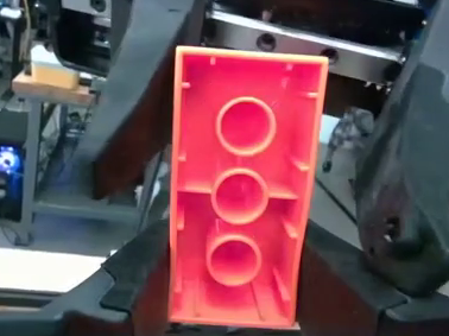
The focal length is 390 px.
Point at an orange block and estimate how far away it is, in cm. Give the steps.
Pixel: (248, 94)
Edge pixels: (231, 324), (252, 52)
Apparent span = √((252 - 231)² + (324 - 52)²) = 273 px
Physical span ≈ 6.2 cm
Depth = focal length · physical span / apparent span = 390 · 6.2 / 273 = 8.9 cm
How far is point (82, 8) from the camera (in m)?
0.138
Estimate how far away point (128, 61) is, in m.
0.085
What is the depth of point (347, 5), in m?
0.120
